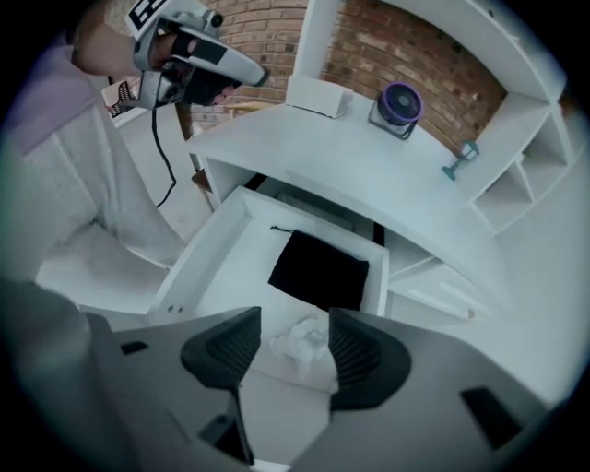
- Calculate the distance from the flat black pouch located at column 319, row 270 to the open white drawer located at column 217, row 254. Answer in cm.
- Approximately 21.2 centimeters.
- Calculate the distance from the surface at column 262, row 162 to the surface at column 200, row 155. Answer in cm.
- Approximately 9.5 centimeters.
- Calculate the distance from the surface at column 183, row 278 to the surface at column 367, row 253. Answer in cm.
- Approximately 34.0 centimeters.
- Calculate the distance from the surface at column 263, row 285 to the surface at column 367, row 254. Answer in cm.
- Approximately 21.9 centimeters.
- Of the surface at column 272, row 309 and the surface at column 262, row 162, which lies nearer to the camera?
- the surface at column 262, row 162
- Depth estimate for the surface at column 200, row 155, please. Answer in cm.
- Close to 14.6 centimeters.
- Please tell me the depth of the flat black pouch located at column 319, row 270 as seen from the camera. Answer in cm.
- 26.8 centimeters, roughly.
- Find the depth of the open white drawer located at column 217, row 254. Answer in cm.
- Approximately 26.5 centimeters.
